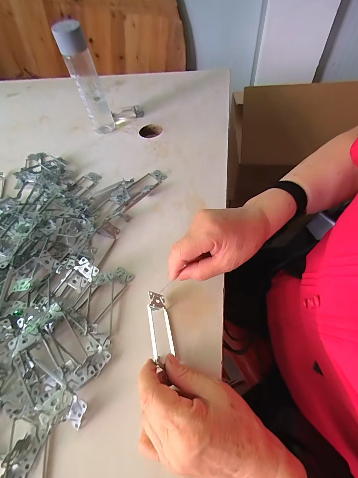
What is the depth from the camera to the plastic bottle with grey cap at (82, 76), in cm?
50.7
